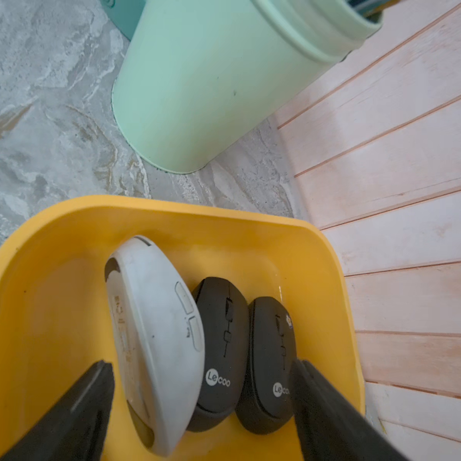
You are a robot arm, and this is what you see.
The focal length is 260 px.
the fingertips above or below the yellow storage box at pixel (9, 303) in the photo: below
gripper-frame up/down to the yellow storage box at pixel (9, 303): 6 millimeters up
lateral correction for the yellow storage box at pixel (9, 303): 89 millimeters to the left
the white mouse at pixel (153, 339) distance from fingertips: 39 millimeters
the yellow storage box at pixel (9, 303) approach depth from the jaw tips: 27 millimeters
